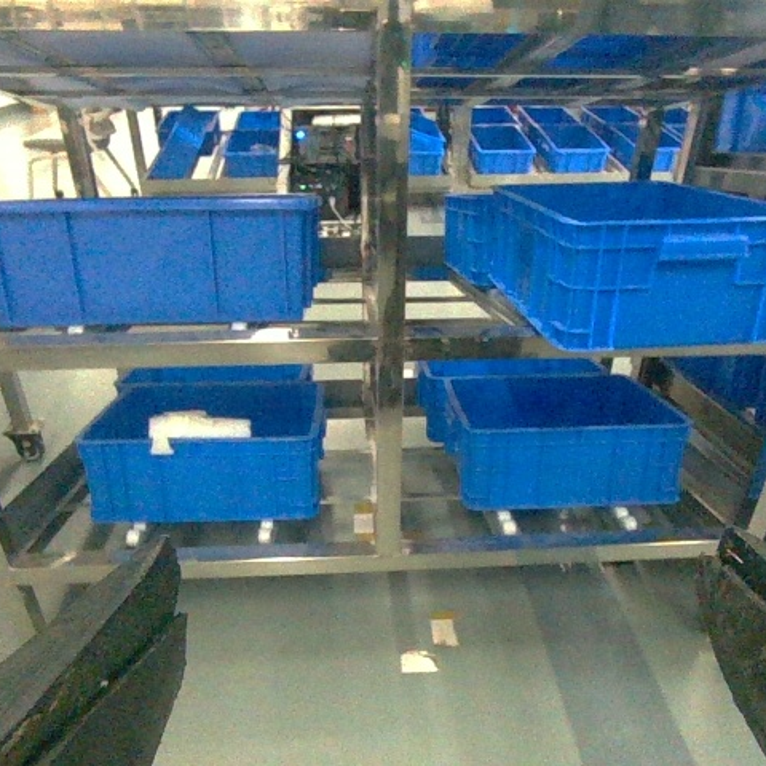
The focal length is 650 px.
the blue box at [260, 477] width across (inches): 16.3
